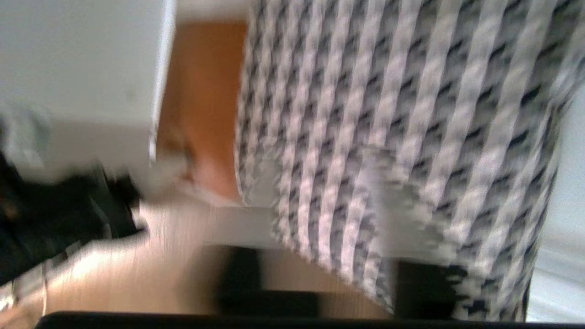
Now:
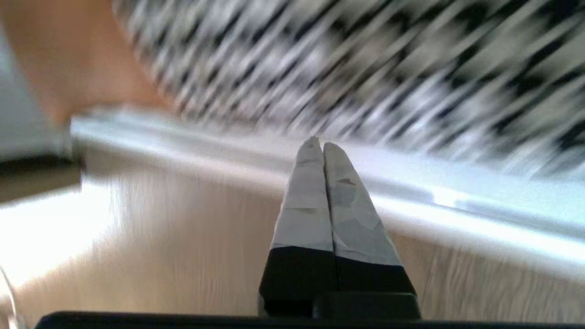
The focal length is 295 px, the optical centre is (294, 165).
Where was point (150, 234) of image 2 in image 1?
[180, 260]
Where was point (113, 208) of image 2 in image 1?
[154, 234]
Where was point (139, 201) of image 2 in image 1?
[178, 231]
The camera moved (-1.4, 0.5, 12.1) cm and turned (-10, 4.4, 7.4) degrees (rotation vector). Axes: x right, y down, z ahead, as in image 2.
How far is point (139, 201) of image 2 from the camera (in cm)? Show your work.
Match in image 1: (178, 231)
Lens distortion: small
With the camera's turn undone = (178, 231) rotated by (10, -4.4, -7.4) degrees = (161, 196)
Disparity in x = 161 − 139 = 22 px
Pixels from centre = 161 − 294 = -133 px
Depth = (focal length × move right − pixels from centre × move ahead) / disparity = (295 × (-1.4) − (-133) × 12.1) / 22 = (-413 − (-1609.3)) / 22 = 1196.3 / 22 = 54.4 cm
